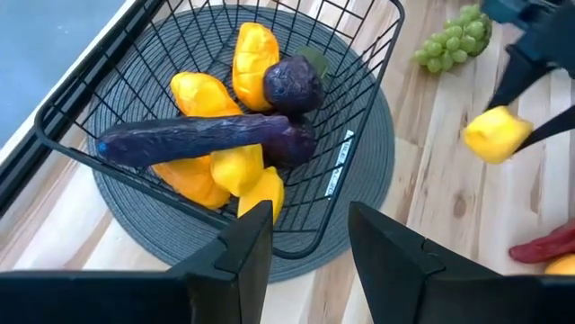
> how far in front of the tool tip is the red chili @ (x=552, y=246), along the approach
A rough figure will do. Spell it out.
twenty centimetres
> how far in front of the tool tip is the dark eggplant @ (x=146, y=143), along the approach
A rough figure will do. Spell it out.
fourteen centimetres
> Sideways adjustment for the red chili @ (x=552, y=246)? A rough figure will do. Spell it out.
right by thirty centimetres
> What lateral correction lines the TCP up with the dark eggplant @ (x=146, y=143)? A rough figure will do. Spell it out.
left by thirteen centimetres
